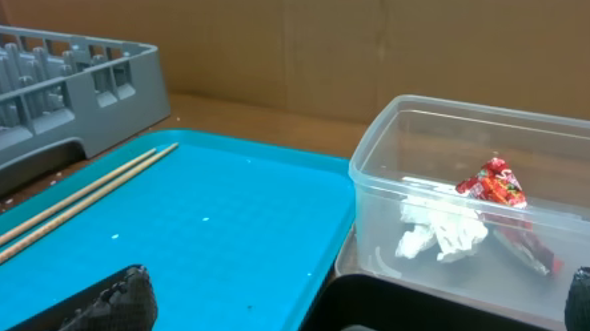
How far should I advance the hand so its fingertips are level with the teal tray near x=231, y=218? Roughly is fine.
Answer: 27 centimeters
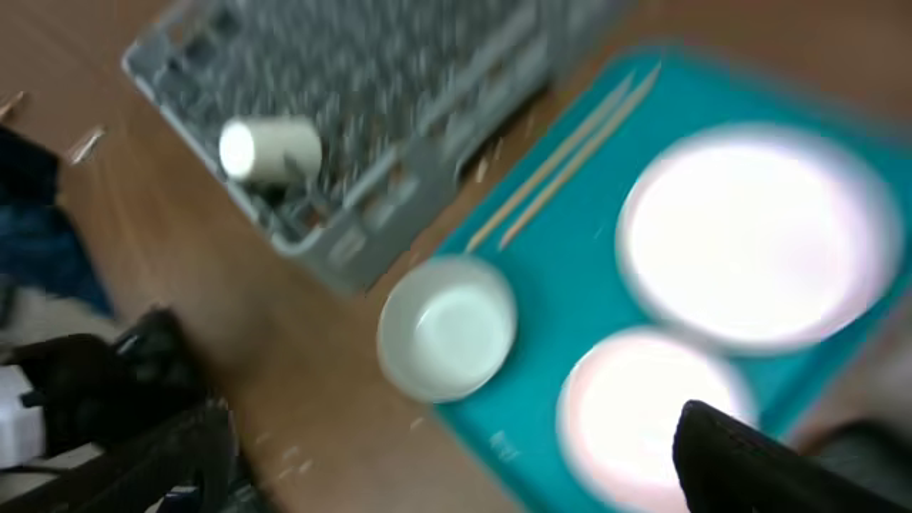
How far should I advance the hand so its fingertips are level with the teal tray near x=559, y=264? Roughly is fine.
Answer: 32 centimeters
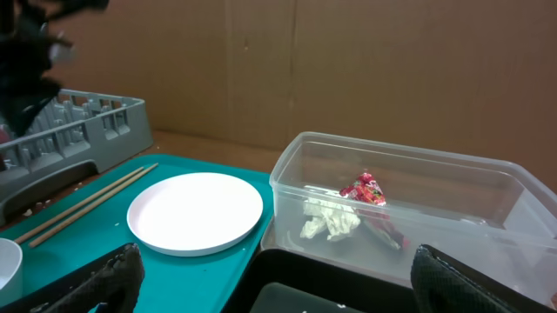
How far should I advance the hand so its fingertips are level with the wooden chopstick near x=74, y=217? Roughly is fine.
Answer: 24 centimeters
